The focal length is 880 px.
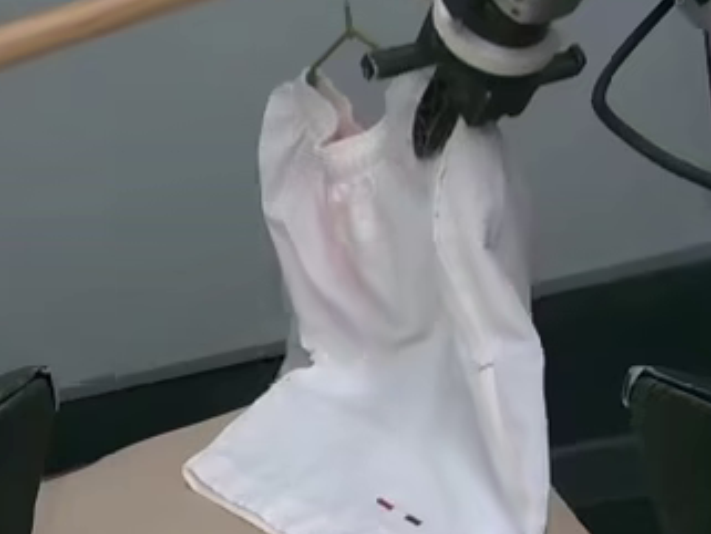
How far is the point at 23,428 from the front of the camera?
0.283 feet

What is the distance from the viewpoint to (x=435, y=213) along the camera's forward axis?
0.525 m

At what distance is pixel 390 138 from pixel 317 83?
101 mm

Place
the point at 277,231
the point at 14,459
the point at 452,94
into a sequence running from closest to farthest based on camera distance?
1. the point at 14,459
2. the point at 452,94
3. the point at 277,231

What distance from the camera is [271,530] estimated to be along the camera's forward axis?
495 mm

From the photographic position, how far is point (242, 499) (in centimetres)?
53.0

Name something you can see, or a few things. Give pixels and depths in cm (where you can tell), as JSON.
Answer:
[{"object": "rail", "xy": [58, 25], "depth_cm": 57.2}, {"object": "wire hanger", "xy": [342, 38]}, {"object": "shorts", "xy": [402, 368], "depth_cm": 60.2}]

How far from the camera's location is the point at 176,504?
54.6cm

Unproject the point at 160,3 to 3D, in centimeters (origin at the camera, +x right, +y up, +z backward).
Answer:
(-13.0, 17.4, -58.0)

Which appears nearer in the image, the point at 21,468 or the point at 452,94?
the point at 21,468

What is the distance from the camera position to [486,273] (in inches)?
19.49

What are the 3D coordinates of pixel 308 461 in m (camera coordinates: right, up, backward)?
(-0.030, -0.124, -0.548)

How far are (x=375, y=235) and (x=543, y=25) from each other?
8.07 inches

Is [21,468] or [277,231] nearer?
[21,468]

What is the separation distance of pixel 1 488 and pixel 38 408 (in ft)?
0.051

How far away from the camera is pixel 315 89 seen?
0.636 metres

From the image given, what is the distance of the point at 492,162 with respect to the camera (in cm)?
50.5

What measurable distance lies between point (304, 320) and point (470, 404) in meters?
0.176
